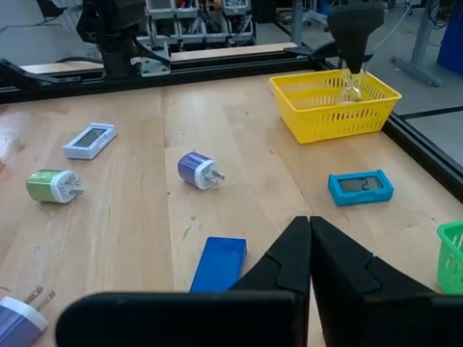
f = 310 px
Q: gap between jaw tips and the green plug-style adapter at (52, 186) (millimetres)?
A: Around 312 mm to the green plug-style adapter at (52, 186).
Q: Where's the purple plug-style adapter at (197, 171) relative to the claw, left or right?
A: Should be left.
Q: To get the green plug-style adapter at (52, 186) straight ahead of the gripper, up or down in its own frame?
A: In the gripper's own frame, pointing straight at the green plug-style adapter at (52, 186) requires the gripper to move down.
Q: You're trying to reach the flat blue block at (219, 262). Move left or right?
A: It's left for the flat blue block at (219, 262).
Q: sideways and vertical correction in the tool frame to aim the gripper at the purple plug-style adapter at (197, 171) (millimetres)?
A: To line the gripper up with the purple plug-style adapter at (197, 171) in its own frame, it should move 96 mm to the left and 57 mm down.
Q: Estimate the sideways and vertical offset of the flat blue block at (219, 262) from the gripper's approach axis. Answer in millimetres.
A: To center the flat blue block at (219, 262) on the tool axis, the gripper moves 59 mm to the left and 101 mm down.
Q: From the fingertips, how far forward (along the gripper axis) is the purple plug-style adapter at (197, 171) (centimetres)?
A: Roughly 21.5 cm.
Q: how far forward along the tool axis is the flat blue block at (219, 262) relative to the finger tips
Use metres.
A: That'd be 0.118 m.
